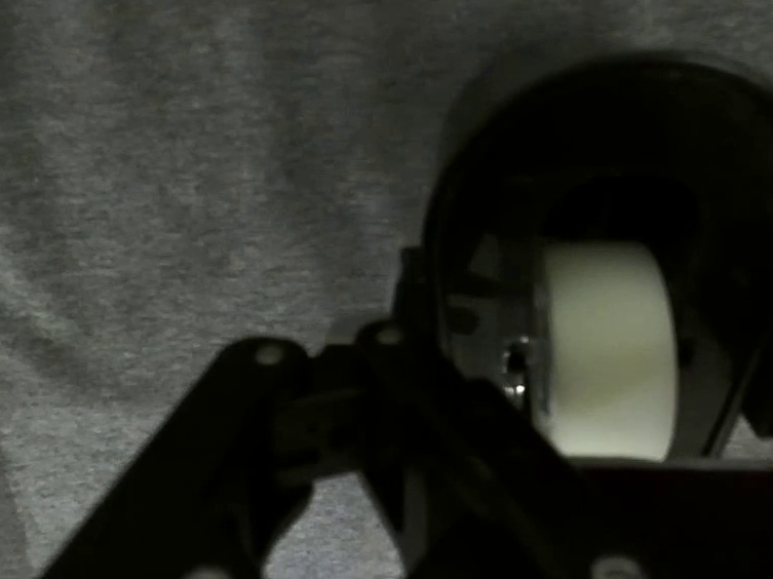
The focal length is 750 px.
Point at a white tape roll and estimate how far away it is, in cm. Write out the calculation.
Pixel: (614, 372)
Endpoints: (552, 351), (677, 351)
Size in pixels = 677 − 552 = 125 px
Real size ≈ 2.2 cm
Depth = focal length × real size ÷ size in pixels = 750 × 2.2 ÷ 125 = 13.2 cm
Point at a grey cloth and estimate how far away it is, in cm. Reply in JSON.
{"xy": [139, 41], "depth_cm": 18.4}
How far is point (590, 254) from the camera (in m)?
0.141
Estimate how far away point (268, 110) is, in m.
0.192
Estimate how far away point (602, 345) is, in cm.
13.4
